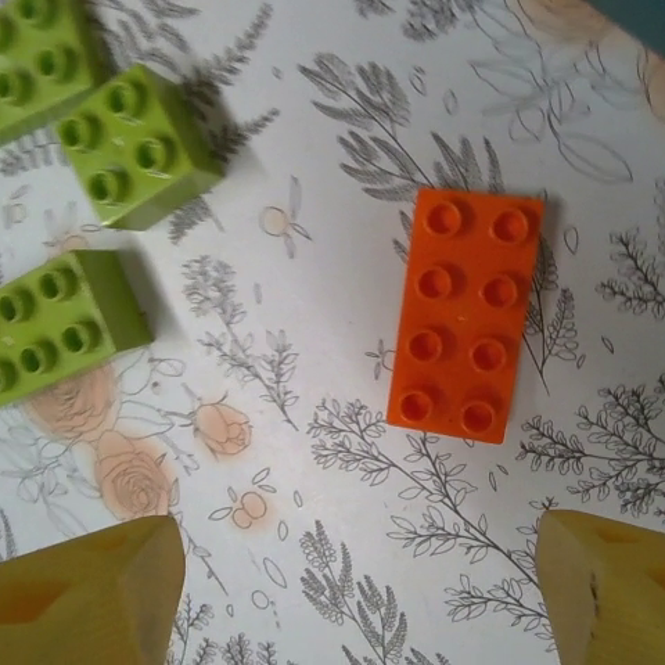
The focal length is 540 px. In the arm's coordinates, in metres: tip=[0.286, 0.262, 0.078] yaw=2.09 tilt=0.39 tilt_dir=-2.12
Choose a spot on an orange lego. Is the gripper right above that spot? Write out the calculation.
Orange lego: pixel (474, 243)
Going straight down, the gripper lands at: (400, 434)
Gap right in the picture ≈ 0.020 m
Gap up in the picture ≈ 0.053 m
Picture right, in the arm's axes = (cos(yaw), sin(yaw)) = (cos(2.09), sin(2.09)) = (-0.496, 0.868)
Picture up, in the arm's axes = (-sin(yaw), cos(yaw)) = (-0.868, -0.496)
Move = gap right * picture right + gap up * picture up = 0.020 * (-0.496, 0.868) + 0.053 * (-0.868, -0.496) = (-0.056, -0.009) m
Target = tip + move = (0.286, 0.262) + (-0.056, -0.009) = (0.230, 0.253) m
Distance to move = sqrt((-0.056)^2 + (-0.009)^2) = 0.057 m
Lined up (within 0.02 m)? 0.057 >= 0.02, so no
